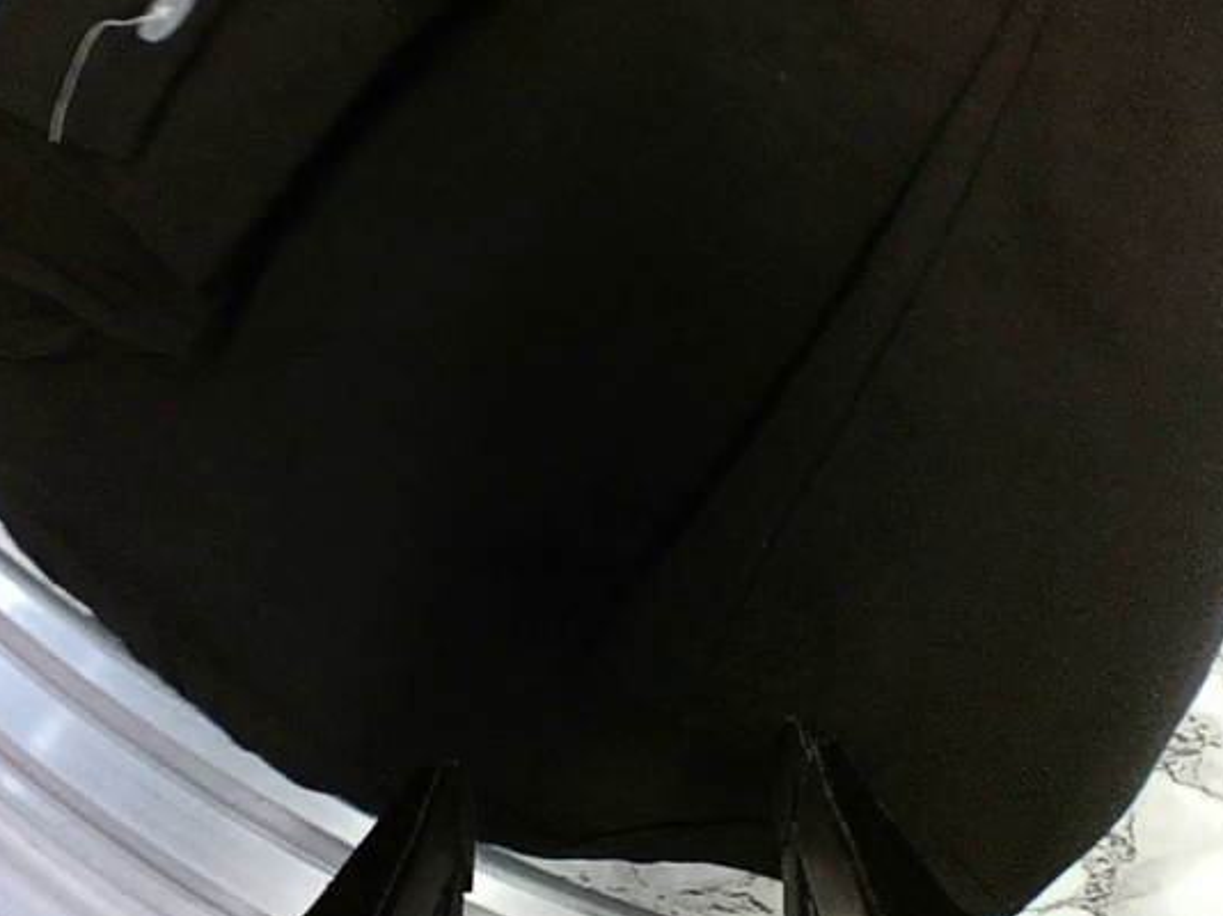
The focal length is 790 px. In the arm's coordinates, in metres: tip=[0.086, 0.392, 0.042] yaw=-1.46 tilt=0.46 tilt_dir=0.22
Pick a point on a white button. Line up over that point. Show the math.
White button: at (175, 1)
Where the gripper would land: (613, 720)
Offset right in the image ≈ -0.071 m
Offset up in the image ≈ 0.120 m
Image right, in the arm's axes = (cos(yaw), sin(yaw)) = (cos(-1.46), sin(-1.46)) = (0.111, -0.994)
Image up, in the arm's axes = (-sin(yaw), cos(yaw)) = (0.994, 0.111)
Move = offset right * image right + offset up * image up = -0.071 * (0.111, -0.994) + 0.120 * (0.994, 0.111) = (0.111, 0.084) m
Target = tip + move = (0.086, 0.392) + (0.111, 0.084) = (0.197, 0.476) m
Length of the move = sqrt(0.111^2 + 0.084^2) = 0.139 m
Already lined up (within 0.02 m)? 0.139 >= 0.02, so no
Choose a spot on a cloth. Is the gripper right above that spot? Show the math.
Cloth: at (633, 310)
Where the gripper would land: (613, 720)
Offset right in the image ≈ 0.004 m
Offset up in the image ≈ 0.064 m
Image right, in the arm's axes = (cos(yaw), sin(yaw)) = (cos(-1.46), sin(-1.46)) = (0.111, -0.994)
Image up, in the arm's axes = (-sin(yaw), cos(yaw)) = (0.994, 0.111)
Move = offset right * image right + offset up * image up = 0.004 * (0.111, -0.994) + 0.064 * (0.994, 0.111) = (0.064, 0.003) m
Target = tip + move = (0.086, 0.392) + (0.064, 0.003) = (0.150, 0.395) m
Length of the move = sqrt(0.064^2 + 0.003^2) = 0.064 m
Lined up (within 0.02 m)? 0.064 >= 0.02, so no
